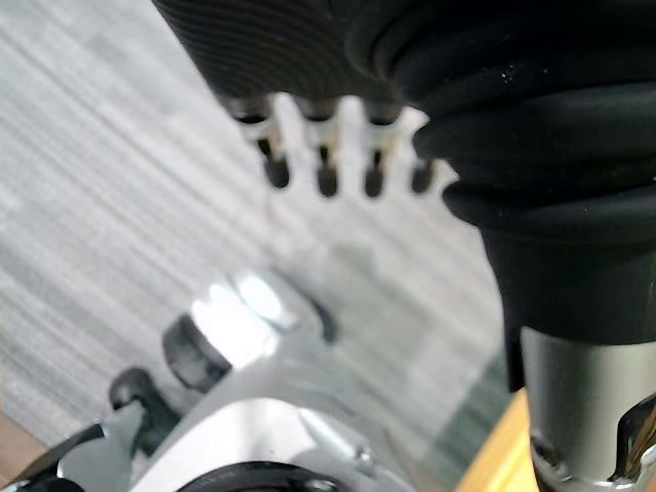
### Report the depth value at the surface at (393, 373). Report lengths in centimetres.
57.5

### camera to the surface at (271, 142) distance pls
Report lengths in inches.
6.1

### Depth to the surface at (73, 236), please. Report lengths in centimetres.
51.1

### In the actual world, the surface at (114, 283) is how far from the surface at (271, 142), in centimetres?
50.4

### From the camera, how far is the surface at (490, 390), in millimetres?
599

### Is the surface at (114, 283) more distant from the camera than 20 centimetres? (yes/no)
Yes.

